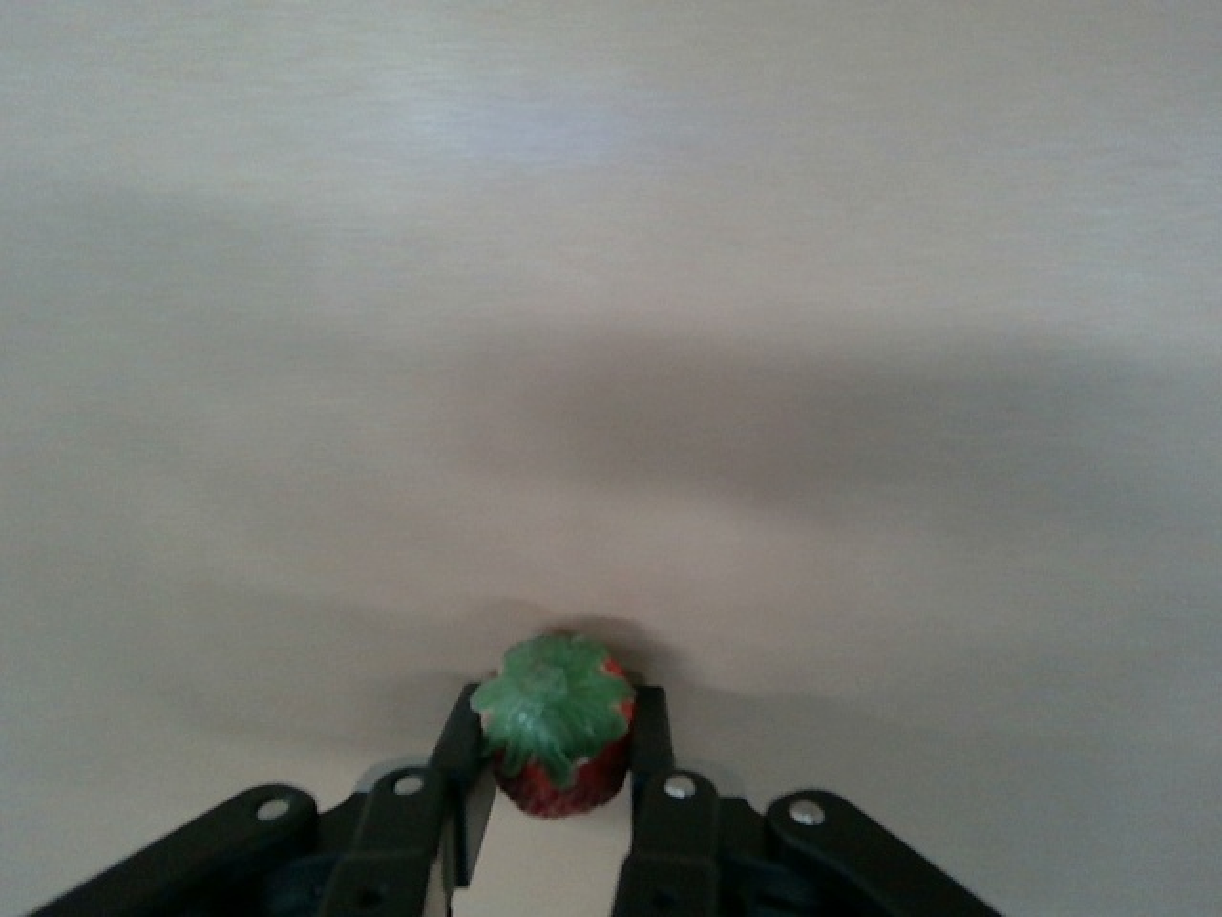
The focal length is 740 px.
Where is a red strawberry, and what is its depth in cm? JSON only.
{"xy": [558, 707], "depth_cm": 13.3}
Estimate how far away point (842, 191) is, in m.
0.131
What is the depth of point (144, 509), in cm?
16.0
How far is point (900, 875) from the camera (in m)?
0.096
